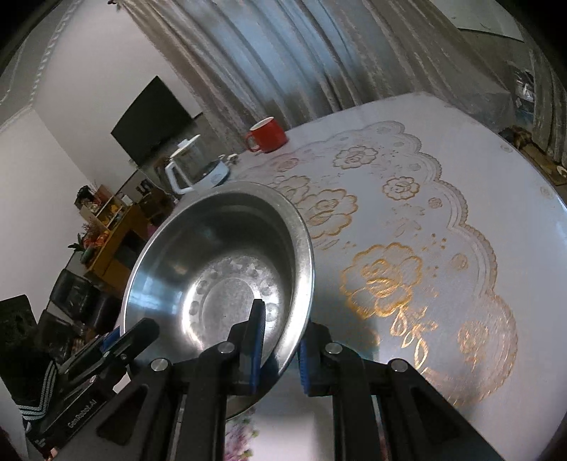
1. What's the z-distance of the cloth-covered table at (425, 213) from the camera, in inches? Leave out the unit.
8.8
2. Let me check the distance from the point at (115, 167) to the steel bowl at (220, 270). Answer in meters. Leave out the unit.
3.026
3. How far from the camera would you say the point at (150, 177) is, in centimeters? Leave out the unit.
217.9
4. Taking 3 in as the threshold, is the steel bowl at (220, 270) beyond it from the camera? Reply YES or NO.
YES
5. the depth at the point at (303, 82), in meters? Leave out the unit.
1.286
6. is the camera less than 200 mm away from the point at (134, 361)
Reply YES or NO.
YES
